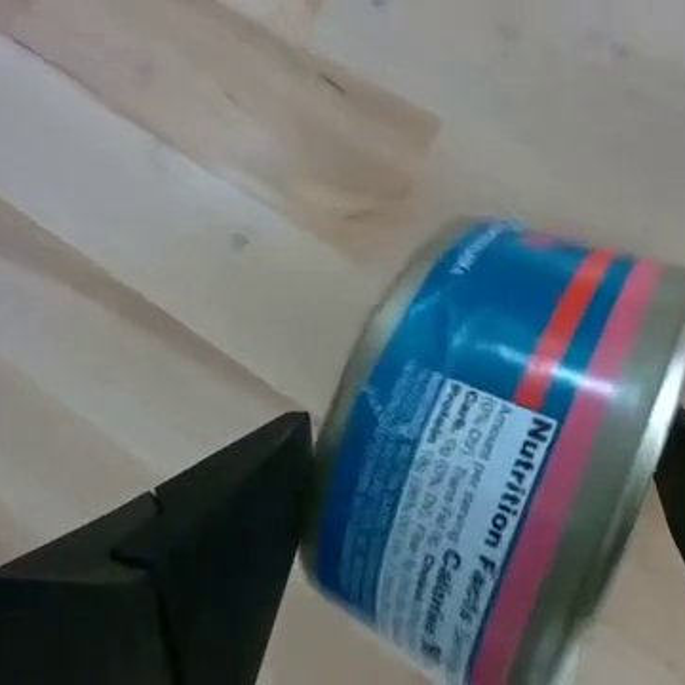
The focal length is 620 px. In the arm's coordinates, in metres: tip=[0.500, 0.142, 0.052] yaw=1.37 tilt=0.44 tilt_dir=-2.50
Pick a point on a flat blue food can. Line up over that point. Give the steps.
Flat blue food can: at (495, 474)
Where the gripper would land: (495, 443)
Gap right in the image ~ 0.007 m
Gap up in the image ~ 0.005 m, ignoring height (the point only appears below the landing spot because of the viewpoint)
Image right, in the arm's axes = (cos(yaw), sin(yaw)) = (cos(1.37), sin(1.37)) = (0.199, 0.980)
Image up, in the arm's axes = (-sin(yaw), cos(yaw)) = (-0.980, 0.199)
Move = gap right * image right + gap up * image up = 0.007 * (0.199, 0.980) + 0.005 * (-0.980, 0.199) = (-0.004, 0.008) m
Goal = tip + move = (0.500, 0.142) + (-0.004, 0.008) = (0.496, 0.150) m
Distance to move = sqrt((-0.004)**2 + 0.008**2) = 0.009 m
Lined up already (within 0.02 m)? 0.009 < 0.02, so yes
